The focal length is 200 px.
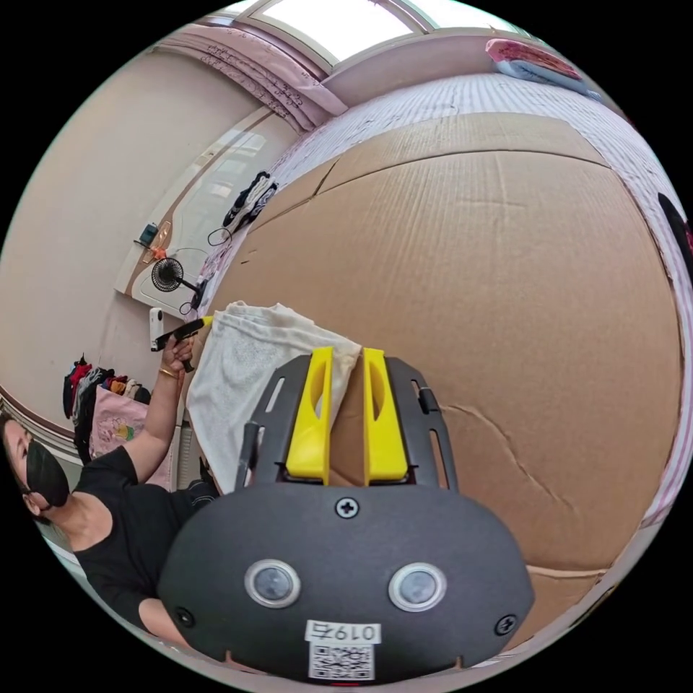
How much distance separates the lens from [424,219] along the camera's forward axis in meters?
0.260

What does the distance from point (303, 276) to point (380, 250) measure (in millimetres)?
182

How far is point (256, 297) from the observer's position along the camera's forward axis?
1.736 feet

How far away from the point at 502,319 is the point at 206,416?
27.55 inches

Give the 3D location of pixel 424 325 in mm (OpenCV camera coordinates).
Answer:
(85, -32, 221)

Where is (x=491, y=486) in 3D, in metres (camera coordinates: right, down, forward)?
(0.129, 0.120, 0.135)

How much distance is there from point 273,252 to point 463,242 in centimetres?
55.0

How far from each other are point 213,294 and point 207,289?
16.5 centimetres

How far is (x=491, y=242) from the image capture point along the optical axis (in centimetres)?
19.1

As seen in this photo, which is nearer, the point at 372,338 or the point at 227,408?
the point at 372,338

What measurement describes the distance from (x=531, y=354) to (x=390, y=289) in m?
0.186

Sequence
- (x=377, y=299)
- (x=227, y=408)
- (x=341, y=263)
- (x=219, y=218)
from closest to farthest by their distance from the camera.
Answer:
(x=377, y=299) < (x=341, y=263) < (x=227, y=408) < (x=219, y=218)

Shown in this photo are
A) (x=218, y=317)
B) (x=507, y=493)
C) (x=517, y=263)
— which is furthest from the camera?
(x=218, y=317)

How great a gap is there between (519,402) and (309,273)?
1.319 ft

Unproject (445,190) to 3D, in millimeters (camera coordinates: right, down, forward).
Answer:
(157, -270, 250)

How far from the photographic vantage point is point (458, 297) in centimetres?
20.5

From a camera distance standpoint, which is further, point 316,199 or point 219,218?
point 219,218

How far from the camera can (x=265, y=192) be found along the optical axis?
3.307 feet

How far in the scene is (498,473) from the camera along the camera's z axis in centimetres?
13.6

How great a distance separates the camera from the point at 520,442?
0.436 feet

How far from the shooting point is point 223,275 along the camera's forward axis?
97.8 cm

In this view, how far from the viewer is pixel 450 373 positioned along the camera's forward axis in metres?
0.191

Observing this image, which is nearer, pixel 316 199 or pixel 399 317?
pixel 399 317
